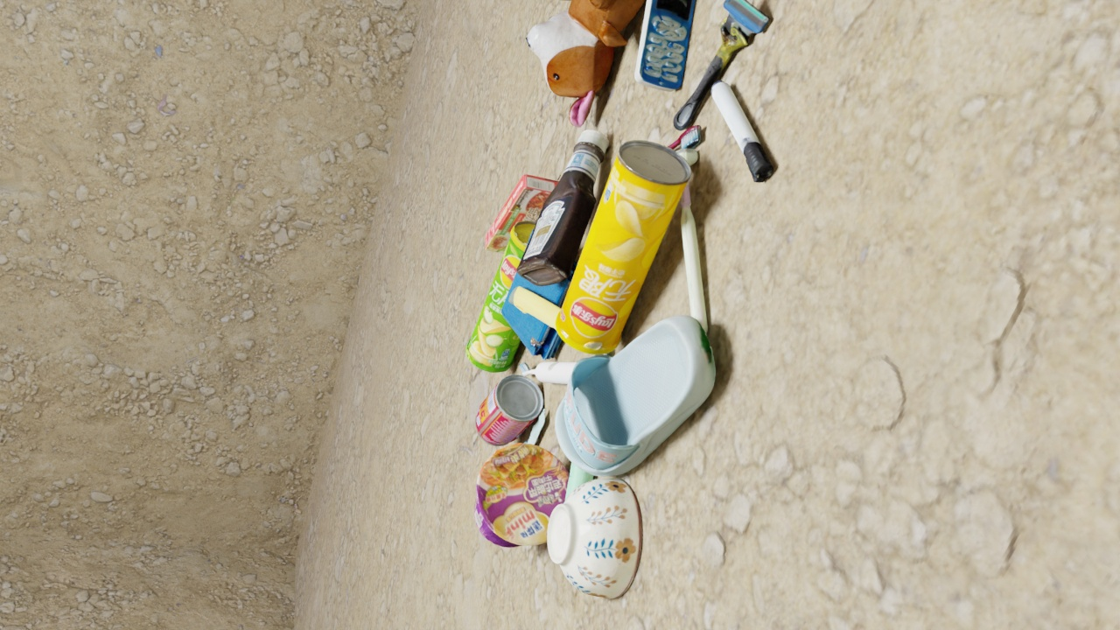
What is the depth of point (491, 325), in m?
1.059
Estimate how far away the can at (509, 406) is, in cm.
104.2
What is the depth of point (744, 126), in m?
0.675
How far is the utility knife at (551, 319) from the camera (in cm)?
92.9
